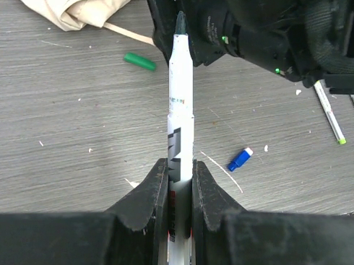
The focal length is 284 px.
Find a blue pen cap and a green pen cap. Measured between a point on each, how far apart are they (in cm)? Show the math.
Blue pen cap: pixel (240, 159), depth ≈ 37.5 cm
Green pen cap: pixel (140, 62), depth ≈ 37.0 cm
Offset in the image plane ≈ 18.3 cm
Depth offset = 37.5 - 37.0 = 0.5 cm
Straight-line distance = sqrt(offset in the image plane^2 + depth offset^2) = sqrt(18.3^2 + 0.5^2) = 18.3 cm
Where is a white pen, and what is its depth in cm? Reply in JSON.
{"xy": [181, 103], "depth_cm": 9.9}
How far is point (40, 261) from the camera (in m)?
0.03
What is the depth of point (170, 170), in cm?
11.0
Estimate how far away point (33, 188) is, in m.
0.32
